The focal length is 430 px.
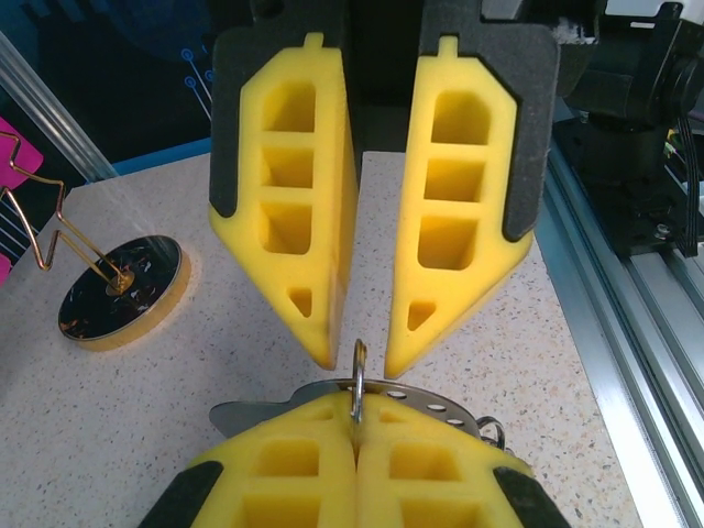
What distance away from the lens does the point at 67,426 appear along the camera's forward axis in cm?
39.8

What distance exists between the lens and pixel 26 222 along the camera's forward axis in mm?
370

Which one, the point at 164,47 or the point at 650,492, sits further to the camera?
the point at 164,47

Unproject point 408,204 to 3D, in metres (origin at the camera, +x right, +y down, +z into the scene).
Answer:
(0.011, -0.011, 0.081)

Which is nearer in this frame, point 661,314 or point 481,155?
point 481,155

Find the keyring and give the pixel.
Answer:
(359, 365)

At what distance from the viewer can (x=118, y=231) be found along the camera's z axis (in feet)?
2.007

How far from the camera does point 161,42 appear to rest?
64.2cm

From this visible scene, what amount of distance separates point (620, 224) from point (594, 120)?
0.092 m

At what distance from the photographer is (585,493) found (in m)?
0.251

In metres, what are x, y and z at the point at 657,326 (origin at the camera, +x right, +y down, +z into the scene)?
(0.221, 0.045, 0.307)

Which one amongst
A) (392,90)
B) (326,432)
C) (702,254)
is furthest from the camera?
(702,254)

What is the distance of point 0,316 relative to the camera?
551 mm

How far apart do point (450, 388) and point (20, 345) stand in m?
0.499

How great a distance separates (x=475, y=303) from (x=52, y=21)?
0.801 m

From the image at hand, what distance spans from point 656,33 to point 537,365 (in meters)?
0.242

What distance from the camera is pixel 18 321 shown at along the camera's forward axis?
53.2 centimetres

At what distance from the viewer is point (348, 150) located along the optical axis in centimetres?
9.6
